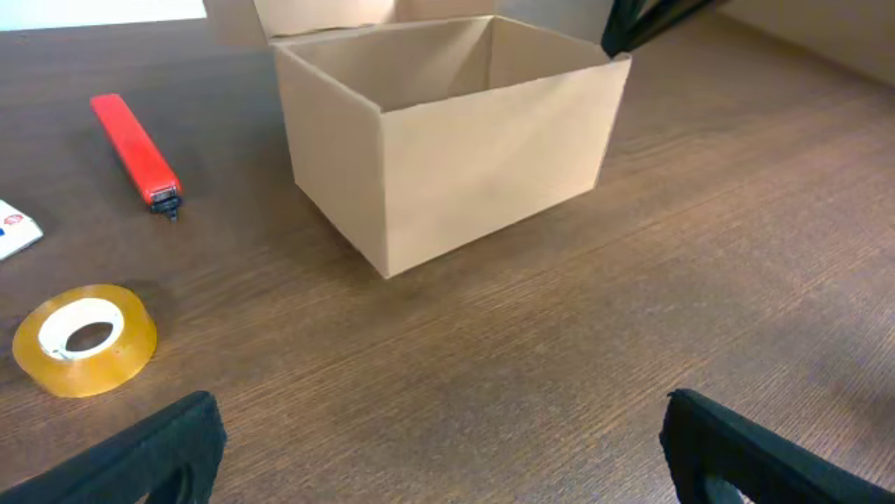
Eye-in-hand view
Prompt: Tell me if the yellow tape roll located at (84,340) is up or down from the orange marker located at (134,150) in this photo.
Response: down

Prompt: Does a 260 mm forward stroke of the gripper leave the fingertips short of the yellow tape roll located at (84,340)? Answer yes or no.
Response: no

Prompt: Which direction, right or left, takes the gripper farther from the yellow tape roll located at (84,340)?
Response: right

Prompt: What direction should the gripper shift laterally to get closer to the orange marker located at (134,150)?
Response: left

